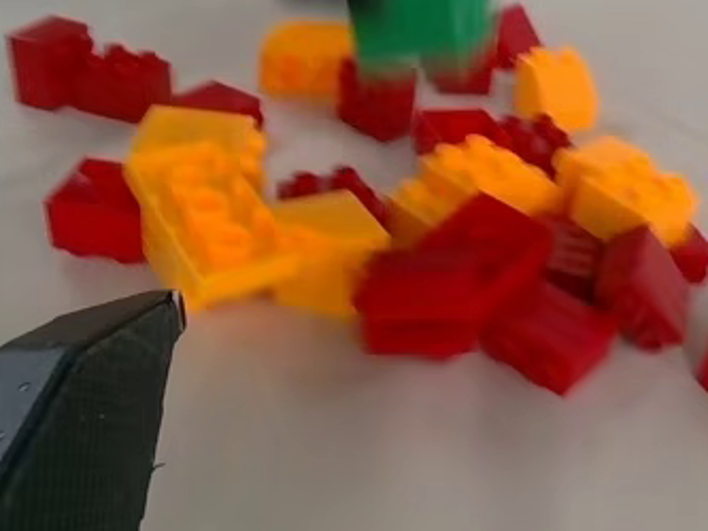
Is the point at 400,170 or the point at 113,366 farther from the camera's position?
the point at 400,170

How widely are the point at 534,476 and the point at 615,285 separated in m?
0.075

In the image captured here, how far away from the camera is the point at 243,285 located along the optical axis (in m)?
0.245

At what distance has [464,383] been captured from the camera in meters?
0.245

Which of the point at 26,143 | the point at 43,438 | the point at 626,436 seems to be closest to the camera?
the point at 43,438

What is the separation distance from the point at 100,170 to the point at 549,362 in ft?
0.516

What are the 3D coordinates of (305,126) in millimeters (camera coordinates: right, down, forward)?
(-21, -61, 374)

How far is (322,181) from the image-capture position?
0.297 metres

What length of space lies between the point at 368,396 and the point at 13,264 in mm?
123

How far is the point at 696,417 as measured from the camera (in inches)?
9.34

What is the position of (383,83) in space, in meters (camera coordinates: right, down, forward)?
(0.013, -0.077, 0.358)

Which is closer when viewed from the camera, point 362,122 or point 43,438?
point 43,438

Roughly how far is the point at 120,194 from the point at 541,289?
0.447 ft

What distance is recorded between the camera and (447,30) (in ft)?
0.779

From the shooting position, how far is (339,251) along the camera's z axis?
253mm

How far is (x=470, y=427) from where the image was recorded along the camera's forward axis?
0.230 metres

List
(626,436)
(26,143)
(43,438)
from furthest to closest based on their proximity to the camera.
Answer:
(26,143), (626,436), (43,438)

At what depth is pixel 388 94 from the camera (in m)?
0.359

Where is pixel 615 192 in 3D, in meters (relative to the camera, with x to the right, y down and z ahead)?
(0.091, -0.026, 0.286)

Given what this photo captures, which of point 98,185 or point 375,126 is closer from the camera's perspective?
point 98,185

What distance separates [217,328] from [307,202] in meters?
0.047

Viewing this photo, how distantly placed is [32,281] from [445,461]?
5.57 inches

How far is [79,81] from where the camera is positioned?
0.358m
